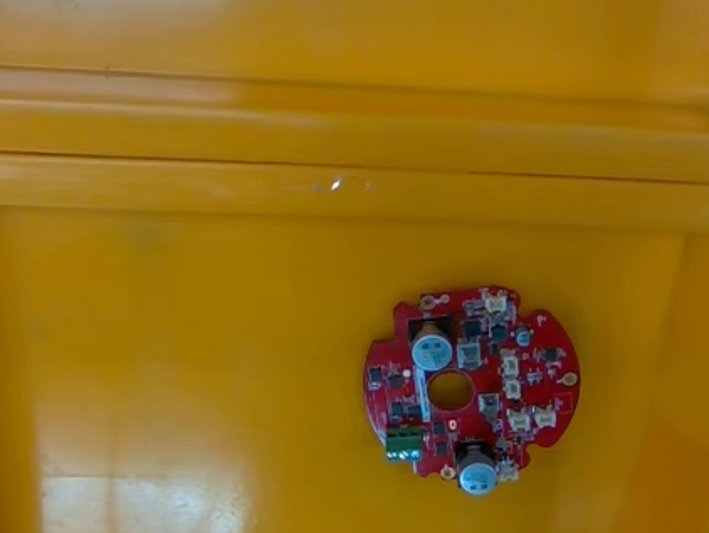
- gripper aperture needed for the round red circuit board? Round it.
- 9 cm.
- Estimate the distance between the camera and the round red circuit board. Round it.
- 28 cm.
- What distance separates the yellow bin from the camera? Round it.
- 19 cm.
